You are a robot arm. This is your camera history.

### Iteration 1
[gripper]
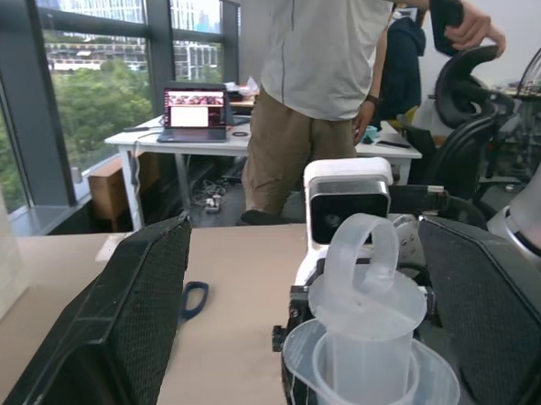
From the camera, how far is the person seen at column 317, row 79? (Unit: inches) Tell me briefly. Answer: Maybe 41.3 in.
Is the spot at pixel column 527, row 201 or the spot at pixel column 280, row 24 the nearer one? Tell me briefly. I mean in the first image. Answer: Should be the spot at pixel column 527, row 201.
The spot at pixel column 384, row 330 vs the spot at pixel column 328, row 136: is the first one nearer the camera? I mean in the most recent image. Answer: yes

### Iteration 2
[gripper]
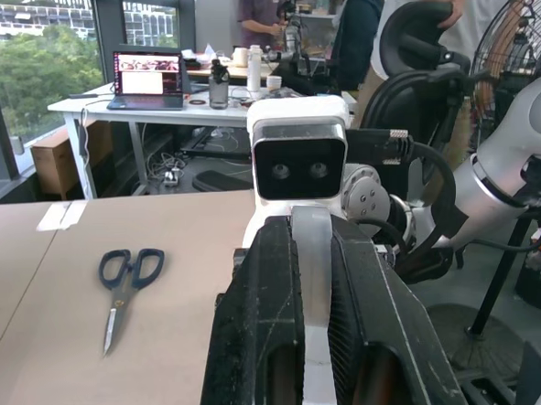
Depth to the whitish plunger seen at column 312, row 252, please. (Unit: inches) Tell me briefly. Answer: The depth is 3.4 in.
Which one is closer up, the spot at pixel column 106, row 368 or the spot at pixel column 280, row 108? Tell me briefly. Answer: The closer one is the spot at pixel column 280, row 108.
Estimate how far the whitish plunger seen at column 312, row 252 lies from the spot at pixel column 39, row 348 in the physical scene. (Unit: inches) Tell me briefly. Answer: Estimated: 14.0 in.
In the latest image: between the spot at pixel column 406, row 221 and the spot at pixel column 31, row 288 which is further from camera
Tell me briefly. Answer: The spot at pixel column 31, row 288, it's more distant.
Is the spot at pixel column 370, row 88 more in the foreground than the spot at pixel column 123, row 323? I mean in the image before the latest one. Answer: no
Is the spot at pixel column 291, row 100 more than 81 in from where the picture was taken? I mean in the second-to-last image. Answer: no
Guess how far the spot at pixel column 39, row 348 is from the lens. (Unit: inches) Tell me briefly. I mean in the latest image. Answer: Roughly 13.1 in from the viewpoint.
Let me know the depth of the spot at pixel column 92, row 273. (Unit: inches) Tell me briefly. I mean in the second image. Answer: Roughly 16.8 in from the viewpoint.
